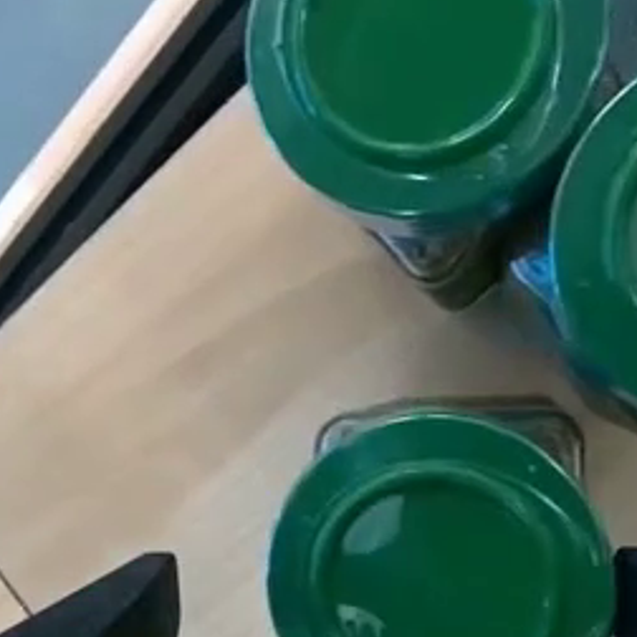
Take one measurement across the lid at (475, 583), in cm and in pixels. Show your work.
True size ≈ 4.1 cm
Edges: (269, 583), (612, 583)
Apparent size = 612 - 269 = 343 px
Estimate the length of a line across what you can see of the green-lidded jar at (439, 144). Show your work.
True size ≈ 3.6 cm
Edges: (274, 144), (572, 144)
Apparent size = 572 - 274 = 298 px
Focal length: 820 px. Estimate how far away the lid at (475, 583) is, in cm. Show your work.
Distance = focal length × true size / apparent size = 820 × 4.1 / 343 = 9.8 cm
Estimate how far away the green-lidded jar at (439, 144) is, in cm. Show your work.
Distance = focal length × true size / apparent size = 820 × 3.6 / 298 = 9.9 cm
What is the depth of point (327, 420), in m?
0.212
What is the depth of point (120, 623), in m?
0.083
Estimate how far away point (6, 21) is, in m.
1.067
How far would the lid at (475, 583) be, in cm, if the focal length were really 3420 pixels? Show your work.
Distance = focal length × true size / apparent size = 3420 × 4.1 / 343 = 40.9 cm
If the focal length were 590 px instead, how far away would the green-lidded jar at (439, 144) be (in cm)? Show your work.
Distance = focal length × true size / apparent size = 590 × 3.6 / 298 = 7.1 cm
